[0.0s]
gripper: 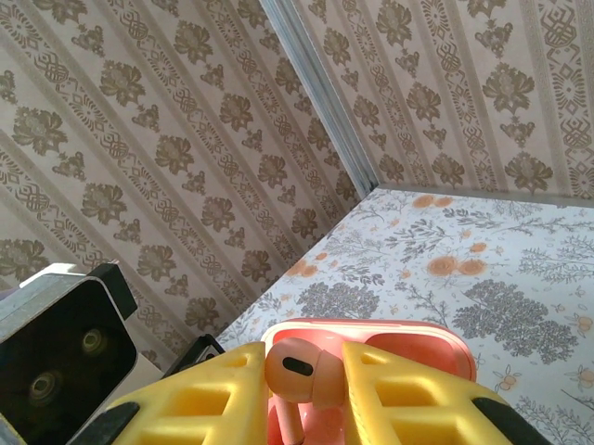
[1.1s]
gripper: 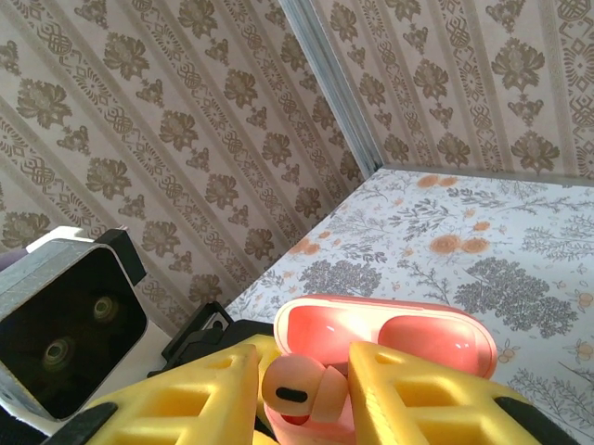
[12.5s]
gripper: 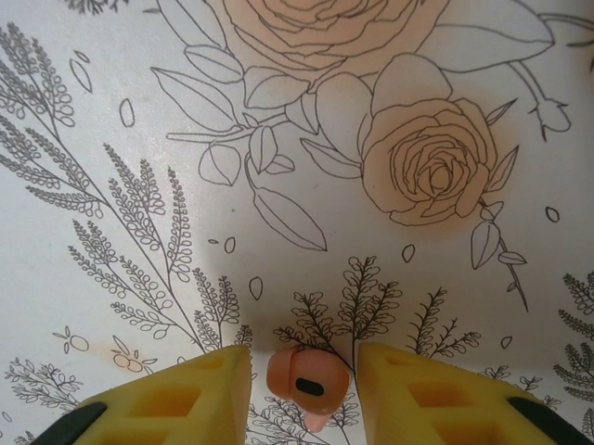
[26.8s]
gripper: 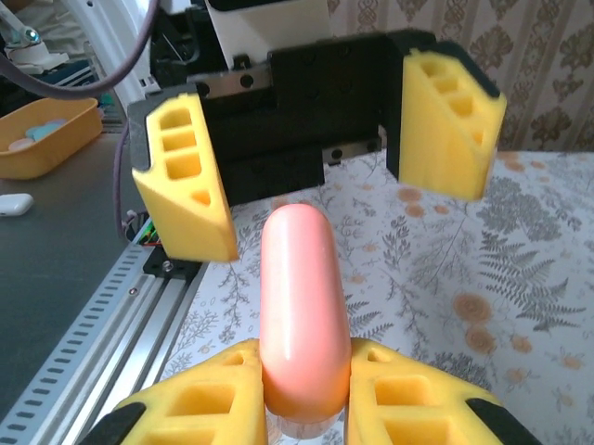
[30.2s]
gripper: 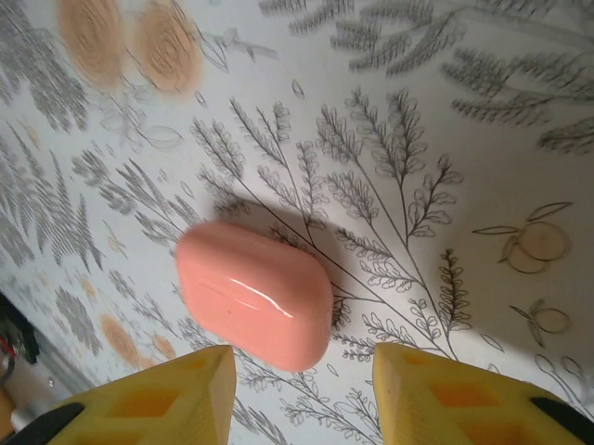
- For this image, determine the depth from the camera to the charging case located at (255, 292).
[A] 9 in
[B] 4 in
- [B]
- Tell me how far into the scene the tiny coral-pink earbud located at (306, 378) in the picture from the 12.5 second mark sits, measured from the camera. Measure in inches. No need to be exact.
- 3 in
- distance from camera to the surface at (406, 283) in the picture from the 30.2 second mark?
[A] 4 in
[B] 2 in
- [A]
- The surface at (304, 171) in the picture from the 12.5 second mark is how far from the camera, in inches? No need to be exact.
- 3 in
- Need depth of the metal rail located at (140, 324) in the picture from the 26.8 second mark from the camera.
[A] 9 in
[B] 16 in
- [B]
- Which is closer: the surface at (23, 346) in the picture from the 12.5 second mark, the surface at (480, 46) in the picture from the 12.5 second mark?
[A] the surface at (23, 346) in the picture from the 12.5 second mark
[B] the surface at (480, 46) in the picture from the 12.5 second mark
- [B]
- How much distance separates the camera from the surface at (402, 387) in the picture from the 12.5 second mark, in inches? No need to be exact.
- 3 in
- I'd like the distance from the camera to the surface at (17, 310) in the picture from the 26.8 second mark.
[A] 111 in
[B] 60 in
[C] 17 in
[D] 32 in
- [C]
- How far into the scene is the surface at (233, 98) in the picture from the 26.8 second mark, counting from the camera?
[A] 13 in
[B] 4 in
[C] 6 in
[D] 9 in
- [C]
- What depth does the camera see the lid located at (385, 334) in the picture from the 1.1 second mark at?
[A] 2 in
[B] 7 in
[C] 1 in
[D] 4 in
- [D]
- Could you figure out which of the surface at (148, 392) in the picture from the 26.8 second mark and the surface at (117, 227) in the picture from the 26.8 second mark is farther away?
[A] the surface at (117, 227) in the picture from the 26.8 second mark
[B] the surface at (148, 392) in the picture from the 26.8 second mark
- [A]
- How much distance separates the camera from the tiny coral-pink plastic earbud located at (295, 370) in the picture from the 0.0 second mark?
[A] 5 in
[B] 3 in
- [B]
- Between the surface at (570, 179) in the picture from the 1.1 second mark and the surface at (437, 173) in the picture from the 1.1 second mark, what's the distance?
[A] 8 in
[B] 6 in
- [A]
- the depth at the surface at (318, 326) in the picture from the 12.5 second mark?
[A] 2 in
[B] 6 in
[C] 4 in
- [C]
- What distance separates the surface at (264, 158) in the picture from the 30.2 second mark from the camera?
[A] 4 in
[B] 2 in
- [A]
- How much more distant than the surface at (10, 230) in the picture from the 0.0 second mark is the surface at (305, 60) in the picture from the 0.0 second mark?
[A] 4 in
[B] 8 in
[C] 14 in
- [B]
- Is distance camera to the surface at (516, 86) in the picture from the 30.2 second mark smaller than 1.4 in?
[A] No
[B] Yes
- [A]
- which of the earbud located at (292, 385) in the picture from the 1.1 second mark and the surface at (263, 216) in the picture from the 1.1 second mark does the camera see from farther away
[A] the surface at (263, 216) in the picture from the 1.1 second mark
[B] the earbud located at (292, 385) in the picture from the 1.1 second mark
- [A]
